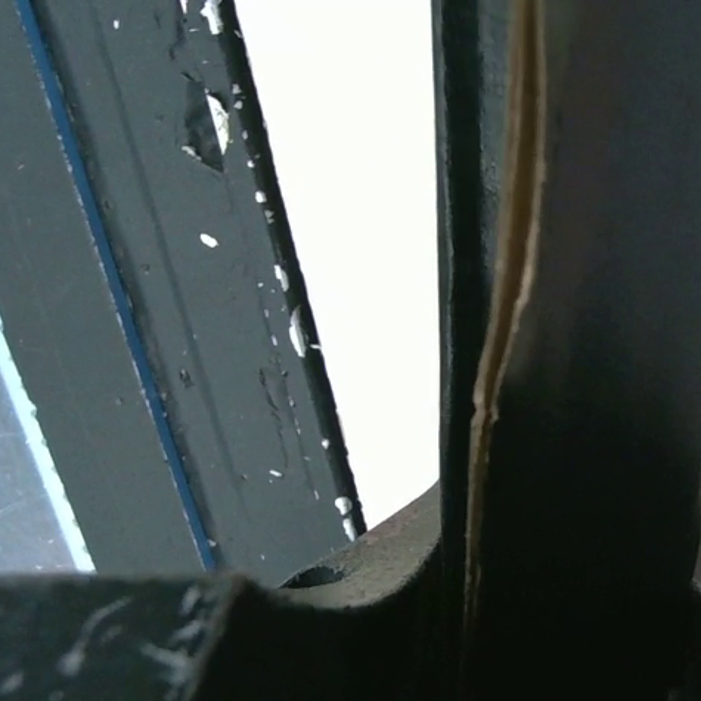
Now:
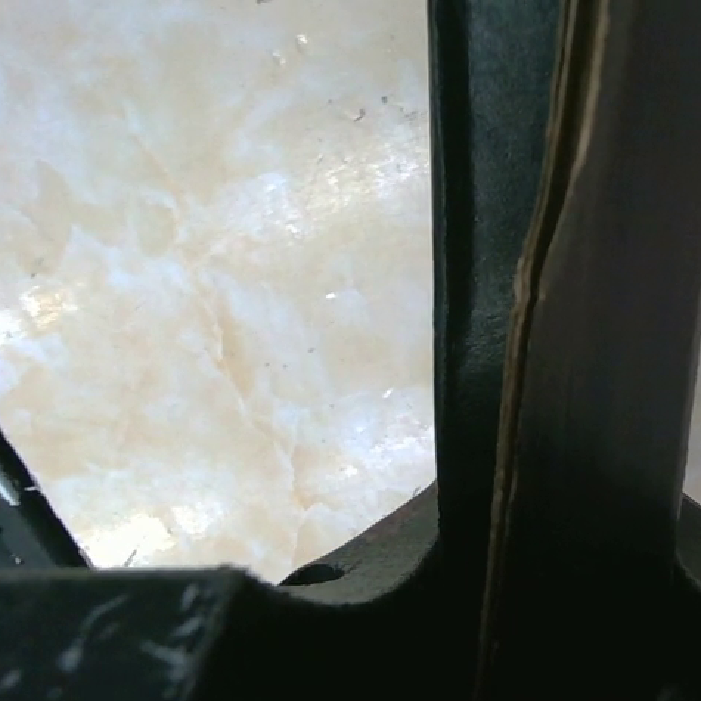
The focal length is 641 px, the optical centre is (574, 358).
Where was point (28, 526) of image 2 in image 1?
[306, 376]
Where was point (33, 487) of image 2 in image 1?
[317, 346]
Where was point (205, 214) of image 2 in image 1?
hidden
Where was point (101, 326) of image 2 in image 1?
[405, 221]
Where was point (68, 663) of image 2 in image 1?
on the gripper
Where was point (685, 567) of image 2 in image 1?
on the gripper
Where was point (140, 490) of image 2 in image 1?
[397, 371]
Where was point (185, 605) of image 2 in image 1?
on the gripper
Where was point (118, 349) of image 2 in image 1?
[413, 244]
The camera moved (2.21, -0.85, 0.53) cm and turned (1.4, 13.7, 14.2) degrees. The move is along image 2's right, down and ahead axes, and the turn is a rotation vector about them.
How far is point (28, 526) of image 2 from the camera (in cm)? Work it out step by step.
In image 1: (306, 376)
Lens distortion: too large to triangulate
Depth by eye ~ 17.0 cm
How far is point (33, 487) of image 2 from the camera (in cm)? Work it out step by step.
In image 1: (317, 346)
Lens distortion: too large to triangulate
Depth by eye ~ 16.9 cm
